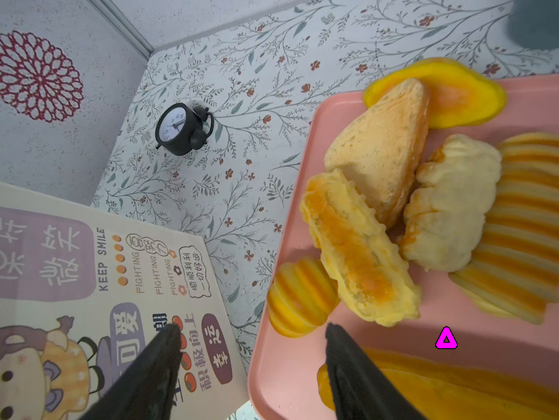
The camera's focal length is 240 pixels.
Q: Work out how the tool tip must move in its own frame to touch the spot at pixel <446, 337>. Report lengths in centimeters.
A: 17.4 right, then 10.6 down, then 7.3 forward
